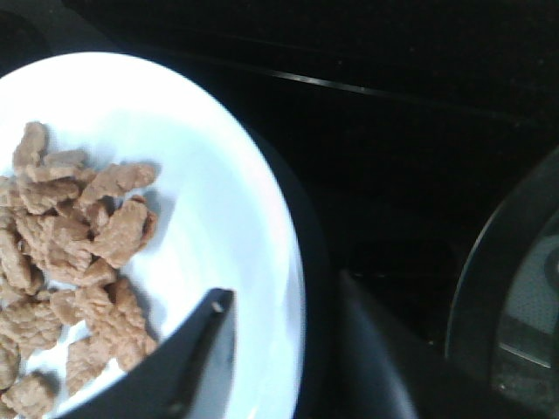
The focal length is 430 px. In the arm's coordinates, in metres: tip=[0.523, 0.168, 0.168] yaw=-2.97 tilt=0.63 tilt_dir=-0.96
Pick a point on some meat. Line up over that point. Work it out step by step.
Meat: pixel (117, 179)
Going straight down, the gripper lands at: (297, 315)
Offset right in the picture ≈ -0.072 m
Offset up in the picture ≈ 0.049 m
Picture right, in the arm's axes = (cos(yaw), sin(yaw)) = (cos(-2.97), sin(-2.97)) = (-0.985, -0.171)
Picture up, in the arm's axes = (-sin(yaw), cos(yaw)) = (0.171, -0.985)
Move = offset right × picture right + offset up × picture up = -0.072 × (-0.985, -0.171) + 0.049 × (0.171, -0.985) = (0.079, -0.036) m
Goal = tip + move = (0.523, 0.168) + (0.079, -0.036) = (0.602, 0.132) m
Length of the move = √(0.079² + (-0.036)²) = 0.087 m
Already lined up (within 0.02 m)? 0.087 ≥ 0.02, so no
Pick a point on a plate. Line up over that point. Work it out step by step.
Plate: pixel (120, 108)
Going straight down, the gripper lands at: (297, 315)
Offset right in the picture ≈ -0.070 m
Offset up in the picture ≈ 0.077 m
Picture right, in the arm's axes = (cos(yaw), sin(yaw)) = (cos(-2.97), sin(-2.97)) = (-0.985, -0.171)
Picture up, in the arm's axes = (-sin(yaw), cos(yaw)) = (0.171, -0.985)
Move = offset right × picture right + offset up × picture up = -0.070 × (-0.985, -0.171) + 0.077 × (0.171, -0.985) = (0.082, -0.064) m
Goal = tip + move = (0.523, 0.168) + (0.082, -0.064) = (0.605, 0.104) m
Length of the move = √(0.082² + (-0.064)²) = 0.104 m
Already lined up (within 0.02 m)? 0.104 ≥ 0.02, so no
